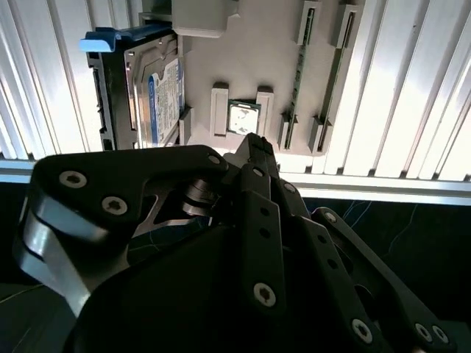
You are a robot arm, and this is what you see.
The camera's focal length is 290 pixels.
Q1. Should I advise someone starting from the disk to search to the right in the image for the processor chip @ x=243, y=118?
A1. yes

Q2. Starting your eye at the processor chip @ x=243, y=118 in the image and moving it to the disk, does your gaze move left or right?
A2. left

